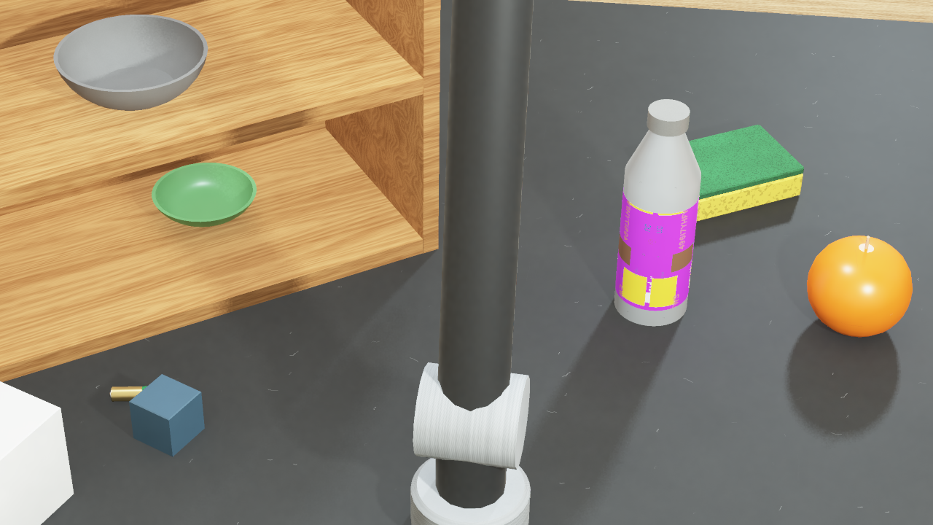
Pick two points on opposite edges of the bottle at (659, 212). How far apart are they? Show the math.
Real span ≈ 5.5 cm
Endpoints: (622, 209), (696, 215)
Span in the image = √((696 − 622)² + (215 − 209)²) = 74 px
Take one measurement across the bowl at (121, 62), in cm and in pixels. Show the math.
Real span ≈ 10.8 cm
Endpoints: (54, 62), (204, 62)
Span in the image = 204 − 54 = 150 px
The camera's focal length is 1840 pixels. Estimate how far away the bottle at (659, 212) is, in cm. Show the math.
Distance = focal length × real span ÷ span in the image = 1840 × 5.5 ÷ 74 = 136.8 cm
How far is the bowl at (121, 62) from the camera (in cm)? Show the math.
Distance = focal length × real span ÷ span in the image = 1840 × 10.8 ÷ 150 = 132.5 cm
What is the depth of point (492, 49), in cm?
103.3
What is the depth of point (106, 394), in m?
1.336
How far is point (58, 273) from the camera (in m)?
1.427
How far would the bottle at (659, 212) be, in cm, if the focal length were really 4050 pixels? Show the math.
Distance = focal length × real span ÷ span in the image = 4050 × 5.5 ÷ 74 = 301.0 cm
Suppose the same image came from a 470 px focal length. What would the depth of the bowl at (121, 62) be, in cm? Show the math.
Distance = focal length × real span ÷ span in the image = 470 × 10.8 ÷ 150 = 33.8 cm
